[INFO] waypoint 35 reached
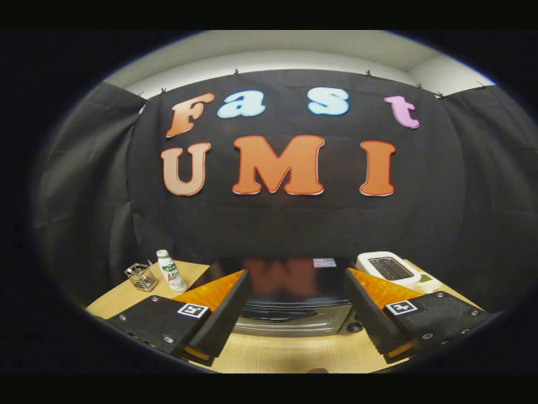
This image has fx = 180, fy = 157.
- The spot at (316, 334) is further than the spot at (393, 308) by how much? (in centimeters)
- by 24.1 cm
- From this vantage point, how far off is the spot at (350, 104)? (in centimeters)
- Maybe 64.2 cm.
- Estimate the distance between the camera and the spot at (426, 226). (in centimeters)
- Close to 62.8 cm.
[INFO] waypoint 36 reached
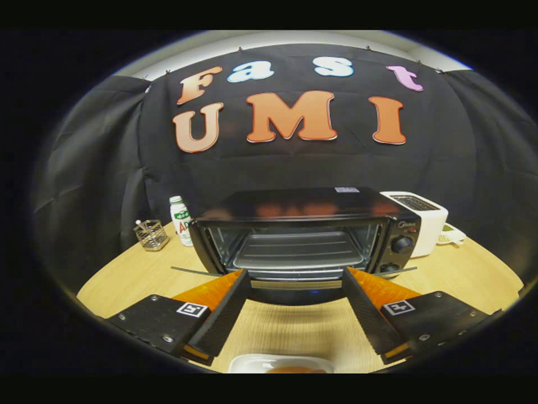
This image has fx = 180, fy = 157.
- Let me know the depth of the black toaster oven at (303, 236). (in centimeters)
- About 44.0 cm.
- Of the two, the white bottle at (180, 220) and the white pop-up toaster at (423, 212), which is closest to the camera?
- The white pop-up toaster is closest.
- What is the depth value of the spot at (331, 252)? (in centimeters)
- 34.9 cm, roughly.
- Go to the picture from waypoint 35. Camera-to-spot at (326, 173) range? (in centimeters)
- Depth: 69.1 cm.
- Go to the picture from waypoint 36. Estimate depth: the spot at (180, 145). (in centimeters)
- The depth is 81.5 cm.
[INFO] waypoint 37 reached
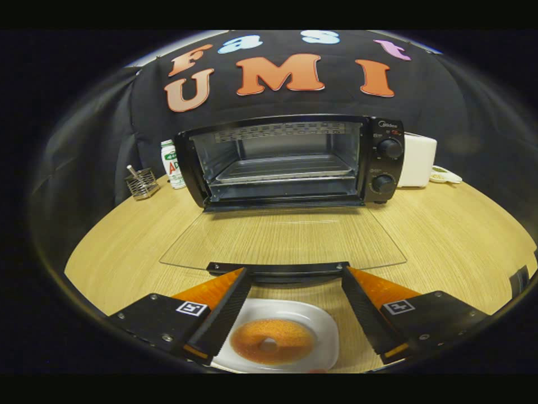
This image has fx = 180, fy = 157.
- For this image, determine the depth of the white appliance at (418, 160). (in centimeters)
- Looks like 30.7 cm.
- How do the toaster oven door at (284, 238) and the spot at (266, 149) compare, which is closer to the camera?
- Going with the toaster oven door at (284, 238).
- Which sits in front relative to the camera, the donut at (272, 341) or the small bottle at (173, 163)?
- It's the donut.
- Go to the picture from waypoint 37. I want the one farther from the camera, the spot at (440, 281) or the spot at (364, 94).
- The spot at (364, 94) is further.
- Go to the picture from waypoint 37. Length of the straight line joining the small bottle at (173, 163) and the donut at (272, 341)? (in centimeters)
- Looks like 56.3 cm.
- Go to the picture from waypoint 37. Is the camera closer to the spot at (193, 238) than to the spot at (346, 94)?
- yes
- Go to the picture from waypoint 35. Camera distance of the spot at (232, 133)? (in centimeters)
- Depth: 74.0 cm.
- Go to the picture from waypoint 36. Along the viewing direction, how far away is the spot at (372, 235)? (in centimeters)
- It's 26.1 cm away.
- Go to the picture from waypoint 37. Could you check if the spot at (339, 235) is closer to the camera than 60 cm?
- yes
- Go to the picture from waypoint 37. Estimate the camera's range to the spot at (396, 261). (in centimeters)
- Approximately 18.9 cm.
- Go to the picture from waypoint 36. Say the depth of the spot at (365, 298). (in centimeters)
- It's about 8.5 cm away.
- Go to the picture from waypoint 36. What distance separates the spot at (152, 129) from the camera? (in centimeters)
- 80.2 cm.
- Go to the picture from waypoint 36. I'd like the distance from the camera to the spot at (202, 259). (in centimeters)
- It's about 31.4 cm away.
